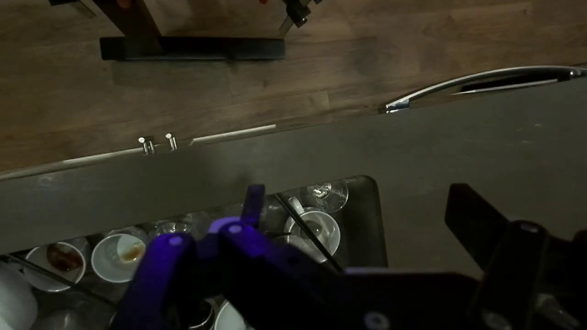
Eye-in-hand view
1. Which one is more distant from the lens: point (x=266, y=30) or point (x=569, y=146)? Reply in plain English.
Point (x=266, y=30) is deeper.
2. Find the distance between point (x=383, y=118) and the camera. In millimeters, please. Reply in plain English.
Somewhere near 550 mm.
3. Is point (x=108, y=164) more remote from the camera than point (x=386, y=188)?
no
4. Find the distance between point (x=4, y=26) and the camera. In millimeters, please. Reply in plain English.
Depth: 1202 mm.
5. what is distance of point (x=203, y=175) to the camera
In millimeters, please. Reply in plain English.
Depth: 490 mm.
